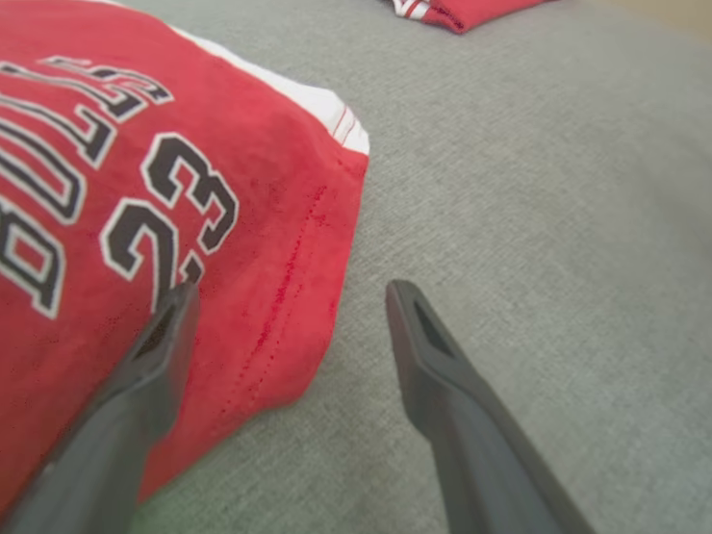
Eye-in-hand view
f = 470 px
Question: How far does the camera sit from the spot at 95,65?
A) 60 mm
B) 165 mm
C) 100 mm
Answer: C) 100 mm

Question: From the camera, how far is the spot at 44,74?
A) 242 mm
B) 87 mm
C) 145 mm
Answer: B) 87 mm

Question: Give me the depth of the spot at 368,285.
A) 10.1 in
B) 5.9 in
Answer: B) 5.9 in

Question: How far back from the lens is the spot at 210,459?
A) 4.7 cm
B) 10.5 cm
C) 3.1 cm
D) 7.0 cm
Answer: B) 10.5 cm

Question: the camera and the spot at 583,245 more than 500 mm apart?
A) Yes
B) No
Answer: B) No

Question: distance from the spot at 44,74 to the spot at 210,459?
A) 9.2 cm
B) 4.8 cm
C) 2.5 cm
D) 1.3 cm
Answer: A) 9.2 cm

